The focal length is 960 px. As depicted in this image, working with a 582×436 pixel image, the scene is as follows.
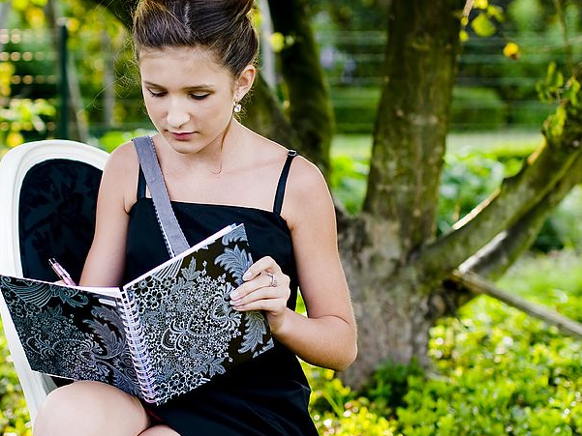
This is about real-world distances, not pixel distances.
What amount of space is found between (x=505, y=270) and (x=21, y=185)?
7.33 feet

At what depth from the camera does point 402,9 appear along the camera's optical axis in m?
3.35

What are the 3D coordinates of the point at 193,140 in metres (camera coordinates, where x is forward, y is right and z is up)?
(1.91, -0.20, 0.16)

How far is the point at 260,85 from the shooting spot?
339 cm

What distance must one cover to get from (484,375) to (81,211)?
194cm

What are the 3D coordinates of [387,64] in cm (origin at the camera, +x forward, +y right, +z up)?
(343, 34, 55)

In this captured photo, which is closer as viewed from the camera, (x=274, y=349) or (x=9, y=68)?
(x=274, y=349)

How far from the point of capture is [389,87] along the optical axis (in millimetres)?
3405

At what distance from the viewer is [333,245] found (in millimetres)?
2065

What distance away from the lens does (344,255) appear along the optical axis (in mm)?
3535

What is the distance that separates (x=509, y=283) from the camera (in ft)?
19.6

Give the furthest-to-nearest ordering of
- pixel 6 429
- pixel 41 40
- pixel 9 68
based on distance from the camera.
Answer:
pixel 41 40 → pixel 9 68 → pixel 6 429

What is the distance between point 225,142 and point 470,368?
2088 mm

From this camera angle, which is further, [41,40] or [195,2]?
[41,40]

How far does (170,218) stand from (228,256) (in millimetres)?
329

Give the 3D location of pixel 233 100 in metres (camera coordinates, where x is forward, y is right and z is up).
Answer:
(1.96, -0.12, 0.24)

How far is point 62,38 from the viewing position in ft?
19.0

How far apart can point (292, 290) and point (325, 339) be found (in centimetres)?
21

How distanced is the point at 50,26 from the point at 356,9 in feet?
32.0

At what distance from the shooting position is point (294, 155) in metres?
2.10

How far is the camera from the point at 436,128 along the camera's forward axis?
3384 millimetres

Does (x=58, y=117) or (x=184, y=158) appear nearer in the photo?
(x=184, y=158)

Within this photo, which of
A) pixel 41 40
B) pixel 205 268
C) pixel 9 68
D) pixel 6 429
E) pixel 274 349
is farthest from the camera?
pixel 41 40
